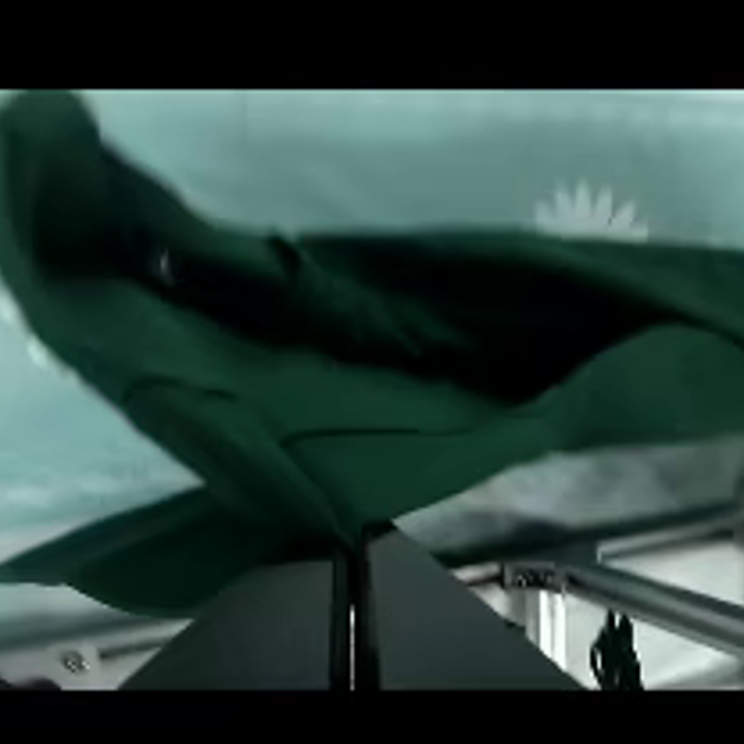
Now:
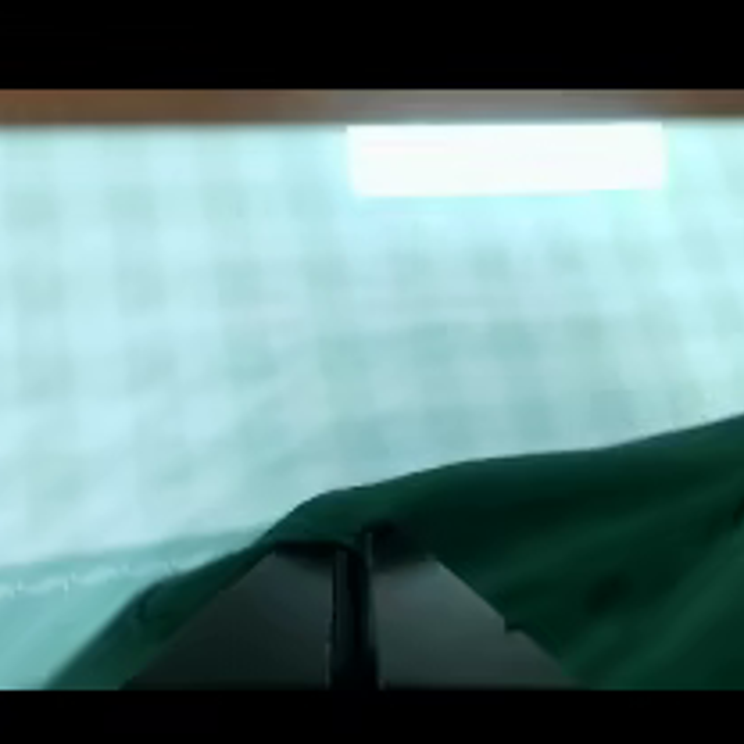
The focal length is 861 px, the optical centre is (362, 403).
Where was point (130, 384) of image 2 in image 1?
out of view
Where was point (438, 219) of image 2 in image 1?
out of view
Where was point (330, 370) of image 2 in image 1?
out of view
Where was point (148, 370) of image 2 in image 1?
out of view
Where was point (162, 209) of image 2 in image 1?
out of view
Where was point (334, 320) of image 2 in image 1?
out of view
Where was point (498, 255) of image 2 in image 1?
out of view
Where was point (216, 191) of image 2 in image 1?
out of view
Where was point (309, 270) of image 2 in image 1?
out of view
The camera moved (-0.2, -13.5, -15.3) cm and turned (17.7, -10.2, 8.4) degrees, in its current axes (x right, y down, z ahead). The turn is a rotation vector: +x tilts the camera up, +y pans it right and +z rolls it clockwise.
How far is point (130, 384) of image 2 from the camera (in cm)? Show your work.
Match in image 1: out of view, so can't triangulate
Depth by eye ≈ 64.8 cm
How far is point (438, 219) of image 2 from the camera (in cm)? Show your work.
Match in image 1: out of view, so can't triangulate
Depth by eye ≈ 77.0 cm
